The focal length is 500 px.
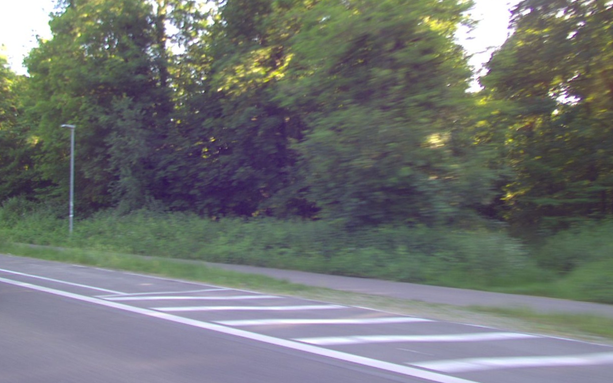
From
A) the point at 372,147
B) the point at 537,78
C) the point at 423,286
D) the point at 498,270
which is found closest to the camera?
the point at 423,286

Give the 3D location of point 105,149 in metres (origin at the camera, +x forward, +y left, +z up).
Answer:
(25.27, 10.64, 2.16)

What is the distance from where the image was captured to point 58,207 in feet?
99.7

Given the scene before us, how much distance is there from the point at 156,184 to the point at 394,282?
1739cm

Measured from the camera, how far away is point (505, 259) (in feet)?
41.6

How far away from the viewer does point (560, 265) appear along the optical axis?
709 inches

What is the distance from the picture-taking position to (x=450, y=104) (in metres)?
14.0

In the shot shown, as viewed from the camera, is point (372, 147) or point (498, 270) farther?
point (372, 147)

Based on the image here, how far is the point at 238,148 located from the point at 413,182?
10.4 metres

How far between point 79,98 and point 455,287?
2545 cm

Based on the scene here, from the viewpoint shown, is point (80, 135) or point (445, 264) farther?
point (80, 135)

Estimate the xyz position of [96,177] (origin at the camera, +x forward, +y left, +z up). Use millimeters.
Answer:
(26242, 11538, 784)

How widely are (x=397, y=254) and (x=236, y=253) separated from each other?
480 centimetres

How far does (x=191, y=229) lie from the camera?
17737 mm

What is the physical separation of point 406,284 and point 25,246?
26.3 ft

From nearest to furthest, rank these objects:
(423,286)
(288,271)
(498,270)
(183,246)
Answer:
1. (423,286)
2. (498,270)
3. (288,271)
4. (183,246)

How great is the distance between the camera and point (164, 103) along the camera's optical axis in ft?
84.2

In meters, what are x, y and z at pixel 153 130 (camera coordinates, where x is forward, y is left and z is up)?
(25.96, 8.21, 3.18)

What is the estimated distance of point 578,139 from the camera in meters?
24.5

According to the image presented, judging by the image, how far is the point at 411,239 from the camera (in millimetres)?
13289

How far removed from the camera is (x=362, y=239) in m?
13.9

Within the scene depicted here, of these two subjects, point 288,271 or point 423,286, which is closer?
point 423,286

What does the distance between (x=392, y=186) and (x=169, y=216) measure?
12354mm
